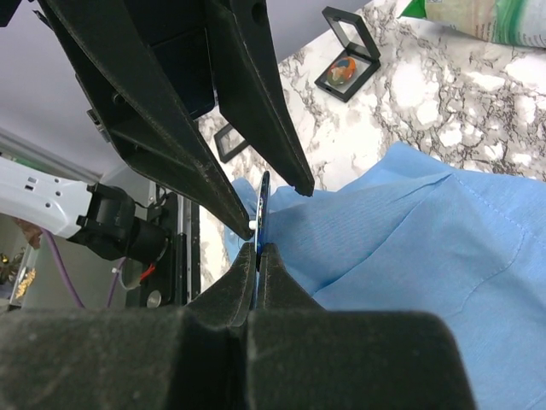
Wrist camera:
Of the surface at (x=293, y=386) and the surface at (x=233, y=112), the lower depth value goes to the surface at (x=293, y=386).
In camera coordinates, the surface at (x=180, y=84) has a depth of 167 mm.
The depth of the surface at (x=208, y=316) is 72 mm.
